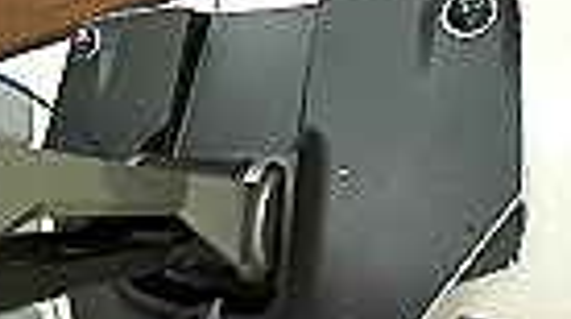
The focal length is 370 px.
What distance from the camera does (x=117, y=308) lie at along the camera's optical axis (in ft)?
1.606

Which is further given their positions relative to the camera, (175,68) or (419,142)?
(175,68)

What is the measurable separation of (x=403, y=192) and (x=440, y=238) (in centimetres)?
5.8

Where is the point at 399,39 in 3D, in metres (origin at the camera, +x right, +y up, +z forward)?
(0.132, 0.140, 0.438)

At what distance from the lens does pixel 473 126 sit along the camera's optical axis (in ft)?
1.298

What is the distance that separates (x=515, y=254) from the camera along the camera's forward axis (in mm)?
386

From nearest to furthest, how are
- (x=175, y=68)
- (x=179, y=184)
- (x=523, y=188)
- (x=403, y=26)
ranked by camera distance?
(x=179, y=184)
(x=523, y=188)
(x=403, y=26)
(x=175, y=68)

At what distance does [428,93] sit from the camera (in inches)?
16.36

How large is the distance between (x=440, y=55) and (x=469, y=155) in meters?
0.116

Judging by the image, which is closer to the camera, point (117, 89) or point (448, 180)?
point (448, 180)

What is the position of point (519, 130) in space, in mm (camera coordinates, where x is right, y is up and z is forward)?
(237, 29, 382)

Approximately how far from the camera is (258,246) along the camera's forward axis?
35.0cm

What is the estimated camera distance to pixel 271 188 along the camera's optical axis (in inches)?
14.11

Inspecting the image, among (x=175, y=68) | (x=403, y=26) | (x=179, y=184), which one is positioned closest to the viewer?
(x=179, y=184)

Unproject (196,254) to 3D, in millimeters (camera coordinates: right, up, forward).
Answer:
(-75, -81, 315)

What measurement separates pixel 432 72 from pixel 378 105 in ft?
0.224

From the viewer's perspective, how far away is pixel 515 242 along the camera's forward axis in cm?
37.9

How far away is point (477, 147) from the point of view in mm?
390

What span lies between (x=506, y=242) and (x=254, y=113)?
32.4cm

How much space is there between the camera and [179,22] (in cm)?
54.2

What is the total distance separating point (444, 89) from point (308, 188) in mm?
185

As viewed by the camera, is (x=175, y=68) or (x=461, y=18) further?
(x=175, y=68)

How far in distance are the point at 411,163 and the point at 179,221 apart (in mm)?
246
